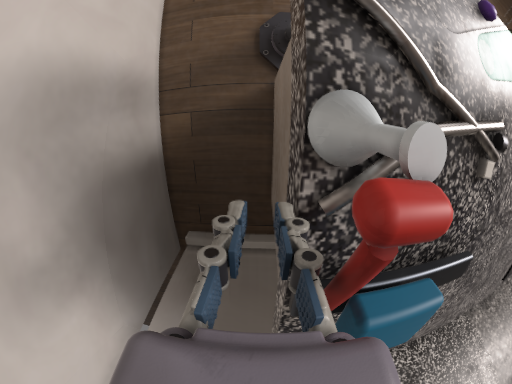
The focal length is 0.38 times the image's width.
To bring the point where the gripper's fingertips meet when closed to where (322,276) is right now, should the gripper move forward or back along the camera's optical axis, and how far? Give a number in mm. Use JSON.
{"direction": "forward", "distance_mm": 38}

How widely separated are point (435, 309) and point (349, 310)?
0.080 m

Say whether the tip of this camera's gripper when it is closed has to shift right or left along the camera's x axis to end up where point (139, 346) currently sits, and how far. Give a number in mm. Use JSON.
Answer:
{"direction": "left", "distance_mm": 33}

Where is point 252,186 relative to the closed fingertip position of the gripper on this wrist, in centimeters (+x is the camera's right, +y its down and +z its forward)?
(-2.3, -5.6, 99.2)

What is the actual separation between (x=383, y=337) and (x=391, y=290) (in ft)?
0.125

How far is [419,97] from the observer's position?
106 millimetres

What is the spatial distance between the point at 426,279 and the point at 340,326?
0.085 m

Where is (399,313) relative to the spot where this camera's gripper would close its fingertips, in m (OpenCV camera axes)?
(0.094, 0.058, -0.049)

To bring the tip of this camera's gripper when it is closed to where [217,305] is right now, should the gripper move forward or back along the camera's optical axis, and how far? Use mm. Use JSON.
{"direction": "back", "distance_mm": 57}

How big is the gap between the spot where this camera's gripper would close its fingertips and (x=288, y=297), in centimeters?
11.0

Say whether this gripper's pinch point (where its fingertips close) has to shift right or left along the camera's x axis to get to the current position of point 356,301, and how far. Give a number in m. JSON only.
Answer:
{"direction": "right", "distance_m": 0.066}

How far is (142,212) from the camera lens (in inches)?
34.04

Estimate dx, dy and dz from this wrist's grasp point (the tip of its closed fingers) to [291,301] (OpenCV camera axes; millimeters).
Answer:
(28, 71, 12)

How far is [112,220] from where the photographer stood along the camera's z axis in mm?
633

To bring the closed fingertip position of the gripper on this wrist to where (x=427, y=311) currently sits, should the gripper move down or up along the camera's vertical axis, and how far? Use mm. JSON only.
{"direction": "down", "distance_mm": 65}

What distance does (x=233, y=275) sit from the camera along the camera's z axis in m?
0.103

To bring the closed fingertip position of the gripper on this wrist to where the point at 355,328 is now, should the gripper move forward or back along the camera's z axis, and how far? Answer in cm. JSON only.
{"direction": "back", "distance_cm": 4.3}

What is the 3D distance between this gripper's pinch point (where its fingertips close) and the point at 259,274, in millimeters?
979

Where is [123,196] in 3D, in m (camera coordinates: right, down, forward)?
(-0.572, 0.019, 0.711)

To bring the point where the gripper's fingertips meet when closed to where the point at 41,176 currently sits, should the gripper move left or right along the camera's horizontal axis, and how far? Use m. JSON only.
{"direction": "left", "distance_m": 0.586}
